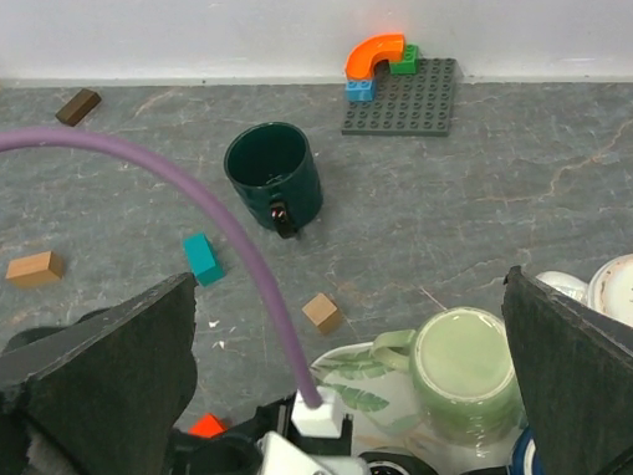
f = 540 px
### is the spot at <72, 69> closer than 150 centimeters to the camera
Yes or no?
Yes

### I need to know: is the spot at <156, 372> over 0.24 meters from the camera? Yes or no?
No

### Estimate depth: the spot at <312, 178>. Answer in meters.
It's roughly 0.555 meters from the lens.

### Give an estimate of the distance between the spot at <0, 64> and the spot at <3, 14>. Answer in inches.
It's about 4.4 inches.

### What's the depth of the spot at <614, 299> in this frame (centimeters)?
The depth is 34.4 centimeters.

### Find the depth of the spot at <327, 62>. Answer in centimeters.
Approximately 71.7 centimeters.

